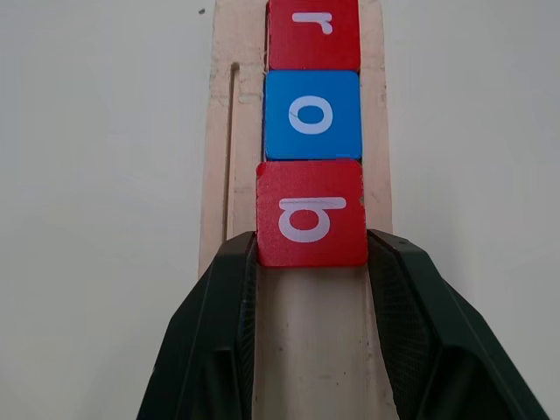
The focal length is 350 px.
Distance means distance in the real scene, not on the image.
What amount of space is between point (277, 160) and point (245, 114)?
0.090 ft

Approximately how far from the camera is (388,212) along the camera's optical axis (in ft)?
0.394

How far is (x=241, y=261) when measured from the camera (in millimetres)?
76

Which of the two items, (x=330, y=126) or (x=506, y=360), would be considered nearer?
(x=506, y=360)

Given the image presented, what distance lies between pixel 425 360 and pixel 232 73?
10.6cm

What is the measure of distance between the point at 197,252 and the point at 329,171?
57 millimetres

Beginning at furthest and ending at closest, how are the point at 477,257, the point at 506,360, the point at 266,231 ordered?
the point at 477,257, the point at 266,231, the point at 506,360

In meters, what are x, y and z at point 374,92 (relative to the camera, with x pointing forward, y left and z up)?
(0.127, -0.037, 0.044)

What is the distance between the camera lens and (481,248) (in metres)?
0.132

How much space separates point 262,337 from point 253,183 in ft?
0.158

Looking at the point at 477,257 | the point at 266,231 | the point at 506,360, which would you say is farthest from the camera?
the point at 477,257

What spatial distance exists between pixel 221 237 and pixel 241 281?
0.040 m

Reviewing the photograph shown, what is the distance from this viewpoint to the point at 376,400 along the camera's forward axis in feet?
0.323

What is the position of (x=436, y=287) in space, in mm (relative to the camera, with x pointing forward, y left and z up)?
(68, -32, -15)

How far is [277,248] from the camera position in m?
0.093

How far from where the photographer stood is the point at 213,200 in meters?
0.112

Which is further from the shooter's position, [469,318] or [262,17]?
[262,17]

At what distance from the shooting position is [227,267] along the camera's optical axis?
0.074m

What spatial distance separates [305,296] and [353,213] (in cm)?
3.0

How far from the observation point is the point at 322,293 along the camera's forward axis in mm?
106

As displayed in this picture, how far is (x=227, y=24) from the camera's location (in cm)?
12.6

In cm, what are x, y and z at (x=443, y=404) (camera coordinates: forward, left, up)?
(6.3, -3.1, -3.6)
